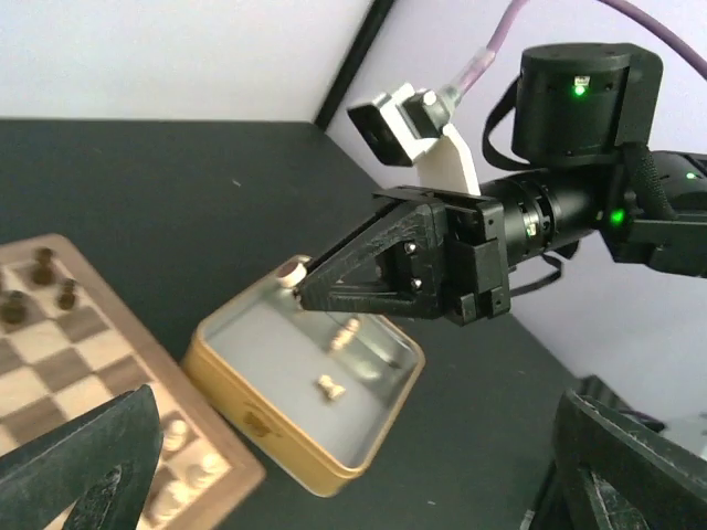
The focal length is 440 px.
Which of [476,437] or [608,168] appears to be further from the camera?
[476,437]

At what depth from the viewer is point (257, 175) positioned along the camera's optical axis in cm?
66.4

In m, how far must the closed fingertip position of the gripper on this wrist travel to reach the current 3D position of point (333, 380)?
0.38

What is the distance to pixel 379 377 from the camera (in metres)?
0.50

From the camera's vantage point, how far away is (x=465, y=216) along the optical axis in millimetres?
223

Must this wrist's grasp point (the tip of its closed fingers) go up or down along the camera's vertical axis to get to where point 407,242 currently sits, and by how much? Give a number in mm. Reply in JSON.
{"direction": "up", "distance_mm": 47}

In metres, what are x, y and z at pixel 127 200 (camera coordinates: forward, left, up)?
(0.495, 0.261, 0.079)

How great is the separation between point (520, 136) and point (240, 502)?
334mm

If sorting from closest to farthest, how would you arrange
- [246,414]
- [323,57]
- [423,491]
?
[246,414] → [423,491] → [323,57]

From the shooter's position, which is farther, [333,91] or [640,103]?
[333,91]

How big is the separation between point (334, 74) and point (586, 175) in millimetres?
720

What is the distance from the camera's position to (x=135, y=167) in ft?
1.77

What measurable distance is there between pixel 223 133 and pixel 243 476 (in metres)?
0.55

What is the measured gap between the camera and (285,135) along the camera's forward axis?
797 mm

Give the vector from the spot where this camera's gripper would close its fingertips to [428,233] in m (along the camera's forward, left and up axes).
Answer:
(0.133, -0.038, 0.052)

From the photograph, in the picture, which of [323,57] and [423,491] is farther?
[323,57]

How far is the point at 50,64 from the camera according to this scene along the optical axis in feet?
1.67

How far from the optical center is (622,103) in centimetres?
23.2

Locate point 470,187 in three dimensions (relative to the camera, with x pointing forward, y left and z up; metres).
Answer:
(0.238, -0.064, 0.045)

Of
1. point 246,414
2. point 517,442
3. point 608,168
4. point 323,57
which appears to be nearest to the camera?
point 608,168

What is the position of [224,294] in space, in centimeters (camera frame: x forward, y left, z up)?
(47.2, 14.2, -2.8)

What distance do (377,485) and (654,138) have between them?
1.990ft

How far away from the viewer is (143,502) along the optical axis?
9.0 centimetres

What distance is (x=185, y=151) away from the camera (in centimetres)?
61.4

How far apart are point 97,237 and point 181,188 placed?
0.469ft

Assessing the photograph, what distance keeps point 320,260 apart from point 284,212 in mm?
405

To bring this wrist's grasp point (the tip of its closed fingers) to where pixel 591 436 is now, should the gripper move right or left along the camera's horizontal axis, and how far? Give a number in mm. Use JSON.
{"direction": "right", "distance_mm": 44}
